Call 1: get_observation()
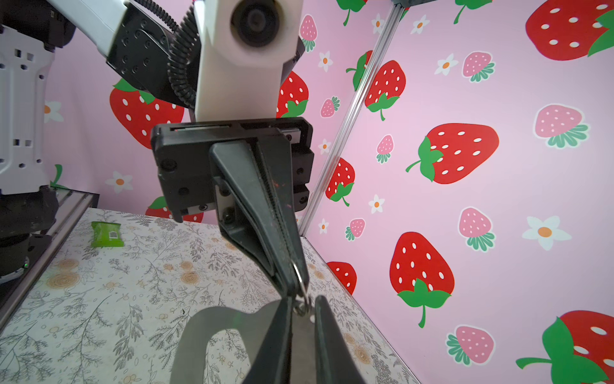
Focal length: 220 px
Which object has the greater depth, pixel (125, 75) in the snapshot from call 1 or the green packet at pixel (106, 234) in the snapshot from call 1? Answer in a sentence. Of the two, pixel (125, 75) in the snapshot from call 1 and the green packet at pixel (106, 234) in the snapshot from call 1, the farther is the green packet at pixel (106, 234) in the snapshot from call 1.
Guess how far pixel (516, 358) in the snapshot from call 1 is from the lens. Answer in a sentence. The range from the camera to pixel (516, 358) in the snapshot from call 1 is 41.5 centimetres.
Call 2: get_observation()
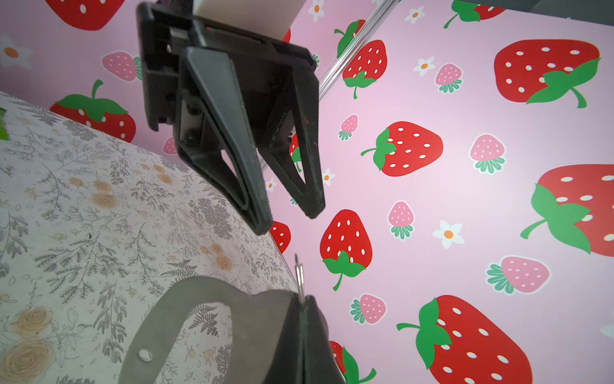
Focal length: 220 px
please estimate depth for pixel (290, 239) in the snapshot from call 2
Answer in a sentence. The camera is separated from pixel (290, 239) in the snapshot from call 2 by 77.9 centimetres.
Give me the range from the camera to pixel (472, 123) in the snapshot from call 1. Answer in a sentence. Along the camera's viewing axis, pixel (472, 123) in the snapshot from call 1 is 56.7 centimetres out.
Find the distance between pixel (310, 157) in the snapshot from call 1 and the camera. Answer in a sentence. From where the picture was taken, pixel (310, 157) in the snapshot from call 1 is about 16.5 centimetres away.
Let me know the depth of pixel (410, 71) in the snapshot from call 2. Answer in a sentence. Pixel (410, 71) in the snapshot from call 2 appears at a camera distance of 70.6 centimetres.
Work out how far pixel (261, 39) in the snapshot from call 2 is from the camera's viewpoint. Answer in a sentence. Judging by eye, pixel (261, 39) in the snapshot from call 2 is 12.8 centimetres from the camera.
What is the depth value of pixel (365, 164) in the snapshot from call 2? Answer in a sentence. Pixel (365, 164) in the snapshot from call 2 has a depth from the camera of 70.1 centimetres.
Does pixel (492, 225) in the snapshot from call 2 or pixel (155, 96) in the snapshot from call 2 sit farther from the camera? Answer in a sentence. Of the two, pixel (492, 225) in the snapshot from call 2 and pixel (155, 96) in the snapshot from call 2, the farther is pixel (492, 225) in the snapshot from call 2.
